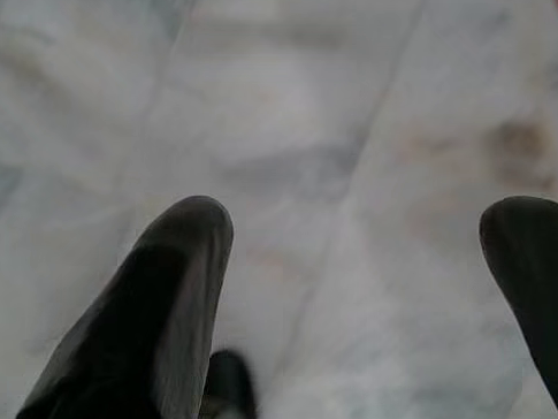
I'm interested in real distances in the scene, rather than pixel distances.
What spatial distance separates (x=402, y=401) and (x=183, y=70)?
1.835 ft

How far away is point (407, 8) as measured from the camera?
69.0cm

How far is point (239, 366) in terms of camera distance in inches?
24.82

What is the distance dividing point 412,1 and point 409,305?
45.0 centimetres

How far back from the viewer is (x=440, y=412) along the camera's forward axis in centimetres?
62.2

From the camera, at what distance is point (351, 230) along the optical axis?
648mm

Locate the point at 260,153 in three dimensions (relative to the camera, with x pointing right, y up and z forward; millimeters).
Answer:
(-27, 80, 663)

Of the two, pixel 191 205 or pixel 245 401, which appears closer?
pixel 191 205

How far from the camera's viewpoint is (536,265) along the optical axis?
8.0 cm

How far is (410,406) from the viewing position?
0.624 meters

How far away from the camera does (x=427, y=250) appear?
2.103 feet

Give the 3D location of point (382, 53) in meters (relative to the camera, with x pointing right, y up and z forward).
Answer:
(0.152, 0.230, 0.676)

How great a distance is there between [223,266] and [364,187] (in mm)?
571

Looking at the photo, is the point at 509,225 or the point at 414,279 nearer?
the point at 509,225

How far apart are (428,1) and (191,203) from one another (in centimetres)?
71.3

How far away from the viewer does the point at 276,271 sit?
0.645 meters

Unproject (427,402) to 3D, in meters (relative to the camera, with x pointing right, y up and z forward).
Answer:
(0.200, -0.260, 0.624)

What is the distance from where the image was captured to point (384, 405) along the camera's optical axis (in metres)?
0.625

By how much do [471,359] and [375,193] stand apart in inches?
10.22

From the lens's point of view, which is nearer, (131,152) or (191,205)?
(191,205)

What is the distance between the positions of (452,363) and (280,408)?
0.242m
